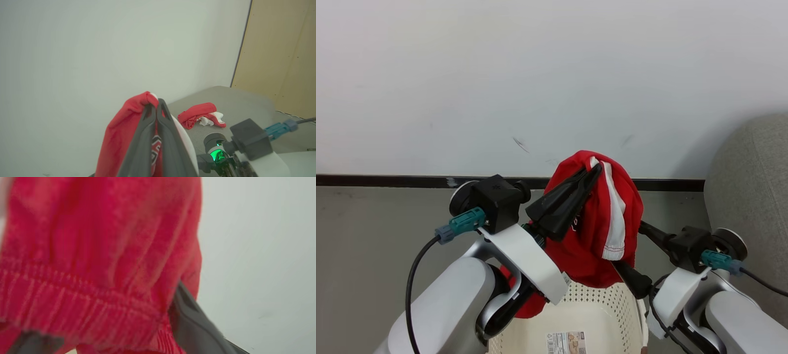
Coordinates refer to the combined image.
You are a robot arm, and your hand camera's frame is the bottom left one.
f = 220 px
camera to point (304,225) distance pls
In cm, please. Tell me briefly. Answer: Estimated at 44.3 centimeters.
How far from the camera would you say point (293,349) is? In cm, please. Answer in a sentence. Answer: I'd estimate 54.2 centimeters.
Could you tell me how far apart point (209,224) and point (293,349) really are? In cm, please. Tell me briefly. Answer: Around 33.2 centimeters.
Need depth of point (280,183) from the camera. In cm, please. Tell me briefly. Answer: Around 43.9 centimeters.
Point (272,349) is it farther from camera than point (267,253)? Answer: yep
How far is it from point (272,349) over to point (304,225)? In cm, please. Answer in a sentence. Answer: They're about 29.9 centimeters apart.
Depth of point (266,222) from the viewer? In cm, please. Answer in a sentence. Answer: That's 47.6 centimeters.
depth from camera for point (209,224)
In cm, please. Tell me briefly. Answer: Roughly 54.8 centimeters.
